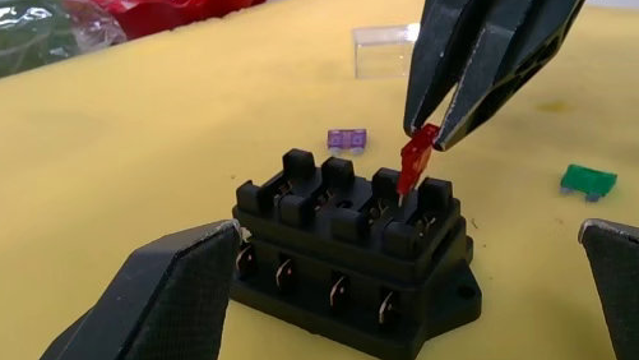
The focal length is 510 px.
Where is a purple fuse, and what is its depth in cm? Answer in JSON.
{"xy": [339, 139], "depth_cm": 24.5}
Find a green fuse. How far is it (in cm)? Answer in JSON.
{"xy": [594, 184], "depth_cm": 19.7}
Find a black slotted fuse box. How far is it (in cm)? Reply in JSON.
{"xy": [367, 271], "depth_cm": 13.7}
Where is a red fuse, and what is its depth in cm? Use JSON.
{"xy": [416, 153], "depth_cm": 13.1}
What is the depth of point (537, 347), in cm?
13.3
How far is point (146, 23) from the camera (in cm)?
47.1
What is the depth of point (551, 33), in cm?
11.2
